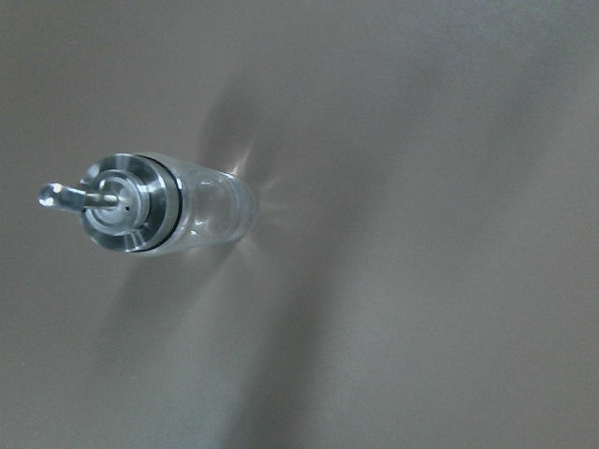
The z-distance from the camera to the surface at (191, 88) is 38.6 cm.
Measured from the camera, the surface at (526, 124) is 34.9 cm away.
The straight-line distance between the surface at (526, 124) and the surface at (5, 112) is 47.0 cm.
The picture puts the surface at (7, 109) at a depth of 41.2 cm.
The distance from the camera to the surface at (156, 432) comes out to 40.5 cm.
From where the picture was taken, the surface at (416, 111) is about 36.1 cm away.
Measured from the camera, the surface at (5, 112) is 41.2 cm away.
